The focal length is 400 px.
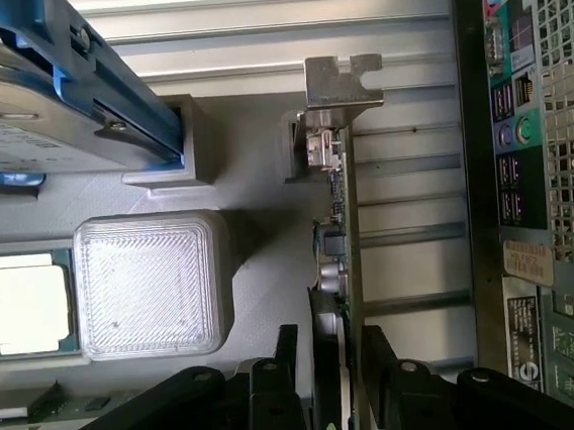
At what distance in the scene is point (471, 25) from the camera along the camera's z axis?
7.93 inches

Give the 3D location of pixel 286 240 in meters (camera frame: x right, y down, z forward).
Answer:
(0.000, 0.014, 0.216)

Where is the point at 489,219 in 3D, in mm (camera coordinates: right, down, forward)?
(106, 2, 204)

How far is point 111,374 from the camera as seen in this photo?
0.704 ft

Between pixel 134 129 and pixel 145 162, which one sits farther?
pixel 145 162

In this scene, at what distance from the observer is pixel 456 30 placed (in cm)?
20.3

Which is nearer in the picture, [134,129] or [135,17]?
[134,129]

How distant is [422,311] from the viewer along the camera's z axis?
223 mm

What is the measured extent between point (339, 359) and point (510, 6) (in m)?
0.176

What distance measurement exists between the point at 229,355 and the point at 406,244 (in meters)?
0.116

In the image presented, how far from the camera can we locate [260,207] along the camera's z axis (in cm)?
21.5

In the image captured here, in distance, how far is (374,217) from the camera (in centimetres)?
22.3

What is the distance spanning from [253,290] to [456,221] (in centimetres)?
12.0

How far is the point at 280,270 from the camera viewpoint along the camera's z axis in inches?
8.51

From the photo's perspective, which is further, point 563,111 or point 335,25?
point 335,25

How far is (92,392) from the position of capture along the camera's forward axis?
215 millimetres

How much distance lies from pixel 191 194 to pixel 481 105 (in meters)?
0.159

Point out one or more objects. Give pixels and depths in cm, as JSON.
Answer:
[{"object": "grey holder", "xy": [296, 157], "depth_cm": 18.2}, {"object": "gpu", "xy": [341, 253], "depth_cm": 14.3}]
